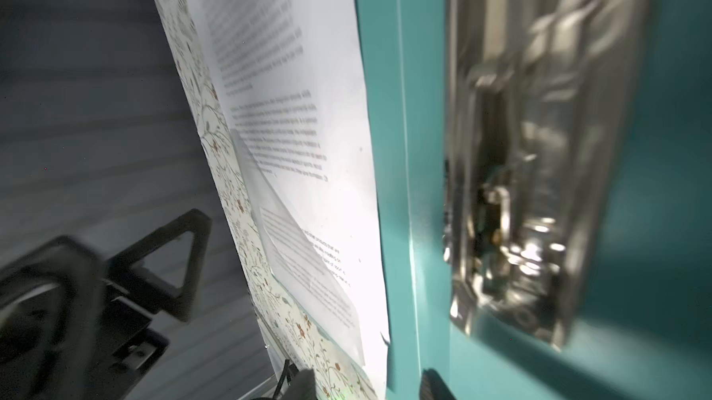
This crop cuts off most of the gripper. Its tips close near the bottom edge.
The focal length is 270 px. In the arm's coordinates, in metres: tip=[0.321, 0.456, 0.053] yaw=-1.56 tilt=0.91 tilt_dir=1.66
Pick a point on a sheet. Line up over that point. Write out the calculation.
Sheet: pixel (282, 48)
Where the gripper would land: (435, 327)
Offset right in the image ≈ -0.106 m
Offset up in the image ≈ 0.098 m
Image right, in the arm's axes = (cos(yaw), sin(yaw)) = (cos(-1.56), sin(-1.56)) = (0.011, -1.000)
Image up, in the arm's axes = (-sin(yaw), cos(yaw)) = (1.000, 0.011)
Move = offset right × image right + offset up × image up = -0.106 × (0.011, -1.000) + 0.098 × (1.000, 0.011) = (0.097, 0.107) m
Target = tip + move = (0.321, 0.456) + (0.097, 0.107) = (0.418, 0.563) m
Length of the move = √(0.097² + 0.107²) = 0.144 m
Lined up to begin with (within 0.02 m)? 0.144 ≥ 0.02, so no
